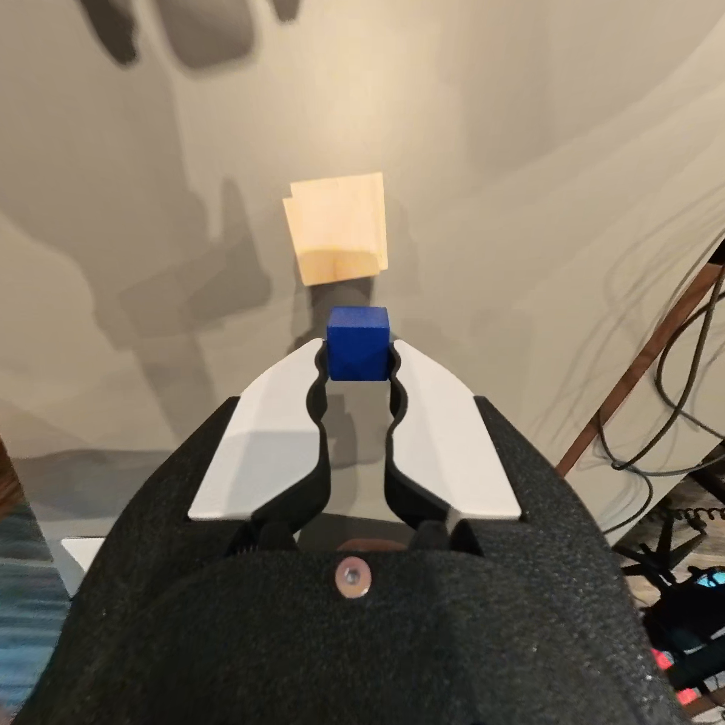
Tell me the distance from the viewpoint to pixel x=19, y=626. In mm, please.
2008 mm.
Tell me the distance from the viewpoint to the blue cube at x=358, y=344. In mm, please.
123 mm.
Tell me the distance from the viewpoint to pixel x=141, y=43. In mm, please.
169 mm.
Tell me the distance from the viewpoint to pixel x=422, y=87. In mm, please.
185 mm.
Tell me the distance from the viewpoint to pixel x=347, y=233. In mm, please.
142 mm.
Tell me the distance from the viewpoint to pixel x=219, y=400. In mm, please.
287 mm.
